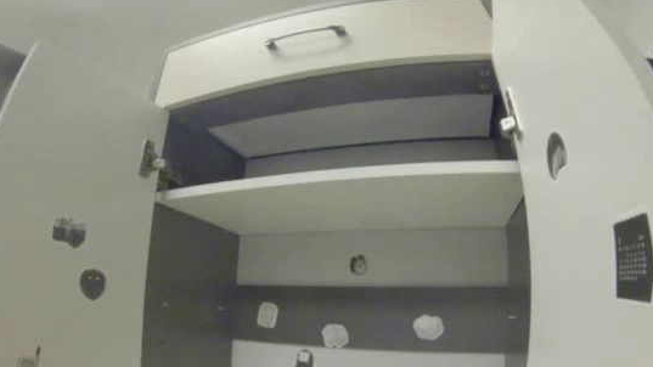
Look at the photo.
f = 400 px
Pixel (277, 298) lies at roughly 26 in from the camera.
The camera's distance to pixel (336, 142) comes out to 28 in.
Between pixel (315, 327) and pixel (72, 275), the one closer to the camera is pixel (72, 275).
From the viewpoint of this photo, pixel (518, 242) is 19 in away.
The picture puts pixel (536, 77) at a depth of 10 in.
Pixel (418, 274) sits 24 in from the camera.
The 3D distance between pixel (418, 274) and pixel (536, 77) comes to 18 in.
